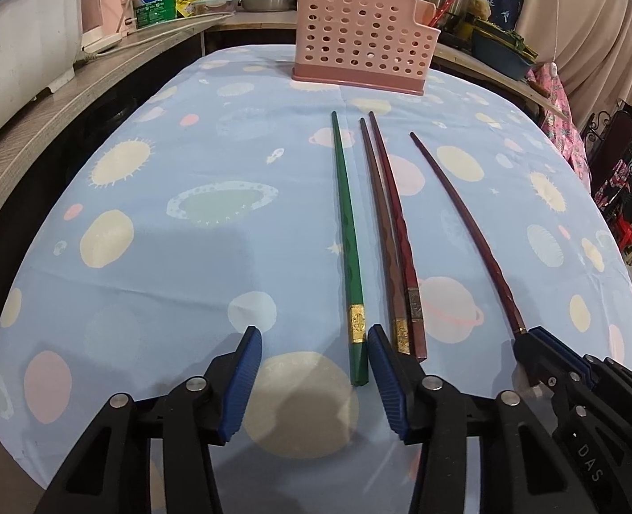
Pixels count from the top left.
1. I want to know how far pixel (123, 112) is from the camera.
Approx. 36.4 cm.
2. How far into the scene is pixel (165, 145), counting from the camera?
Approx. 20.2 cm.
3. For this image, determine the depth of pixel (181, 258).
Approx. 14.4 cm.
4. Depth to pixel (407, 462), please.
Approx. 9.6 cm.
5. What's the camera depth reading for pixel (183, 355)?
Approx. 11.5 cm.
6. Which one is deeper in the image, pixel (328, 36) or pixel (266, 407)?
Pixel (328, 36).
7. Estimate, in the real 3D scene, the distance from pixel (183, 355) to pixel (266, 407).
Approx. 4.7 cm.
